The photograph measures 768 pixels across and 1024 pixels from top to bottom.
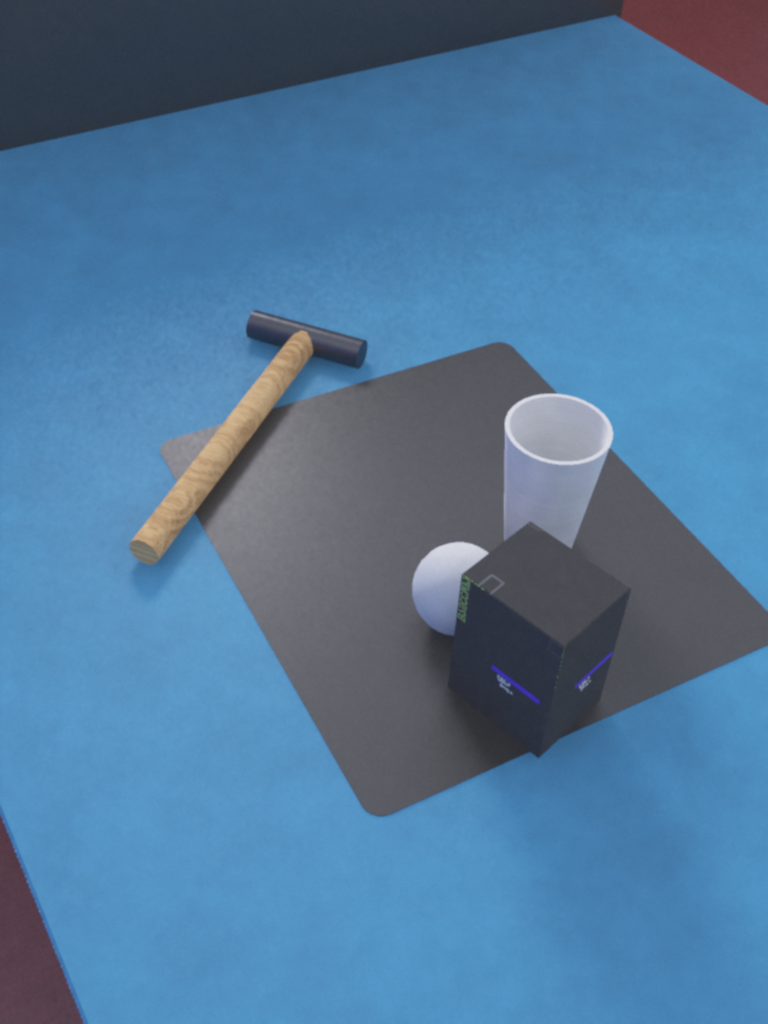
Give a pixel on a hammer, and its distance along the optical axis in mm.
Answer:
[244,421], 972 mm

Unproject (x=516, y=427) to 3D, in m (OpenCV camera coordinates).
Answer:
(0.098, -0.063, 0.866)

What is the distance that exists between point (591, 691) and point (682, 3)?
12.082 ft

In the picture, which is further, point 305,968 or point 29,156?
point 29,156

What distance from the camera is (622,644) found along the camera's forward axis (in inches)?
33.39

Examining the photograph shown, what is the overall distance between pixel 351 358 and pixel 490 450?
15.8 cm

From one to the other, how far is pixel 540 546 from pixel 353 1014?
30.0 centimetres

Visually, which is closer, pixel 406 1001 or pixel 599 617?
pixel 406 1001

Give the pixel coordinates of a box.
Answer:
[535, 636]

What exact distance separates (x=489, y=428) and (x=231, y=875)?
0.46 metres

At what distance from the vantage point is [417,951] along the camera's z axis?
2.236ft

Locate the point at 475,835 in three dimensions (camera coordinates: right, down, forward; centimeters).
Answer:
(5.8, 20.3, 73.6)

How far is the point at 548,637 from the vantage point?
2.293ft

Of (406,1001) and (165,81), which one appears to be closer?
(406,1001)

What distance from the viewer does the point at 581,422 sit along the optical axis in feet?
2.85

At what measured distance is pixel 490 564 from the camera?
0.74 m

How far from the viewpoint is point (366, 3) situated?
1441 mm

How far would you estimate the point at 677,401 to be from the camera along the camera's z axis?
1049 mm

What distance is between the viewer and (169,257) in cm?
118.2
